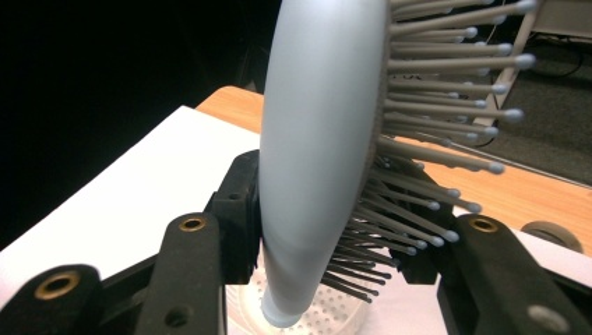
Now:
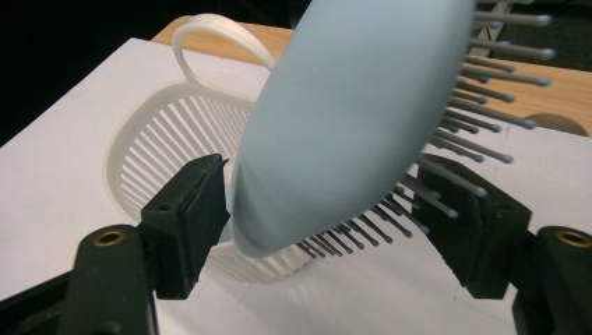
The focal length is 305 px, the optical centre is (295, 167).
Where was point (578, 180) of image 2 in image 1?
hidden
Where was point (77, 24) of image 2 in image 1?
[121, 72]
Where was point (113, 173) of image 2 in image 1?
hidden
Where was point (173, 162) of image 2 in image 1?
hidden
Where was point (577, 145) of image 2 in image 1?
[571, 260]
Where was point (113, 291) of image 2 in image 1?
on the gripper
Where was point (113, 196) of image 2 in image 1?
hidden
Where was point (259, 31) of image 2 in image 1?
hidden
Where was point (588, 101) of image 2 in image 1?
[581, 214]
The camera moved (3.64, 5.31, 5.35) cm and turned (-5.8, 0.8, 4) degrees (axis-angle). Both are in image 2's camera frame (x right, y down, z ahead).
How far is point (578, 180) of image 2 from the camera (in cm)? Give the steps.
Same point in image 1: hidden, so can't triangulate
Depth by eye ≈ 20.5 cm
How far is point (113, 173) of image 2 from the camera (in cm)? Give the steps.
Same point in image 1: hidden, so can't triangulate
Depth by eye ≈ 17.9 cm
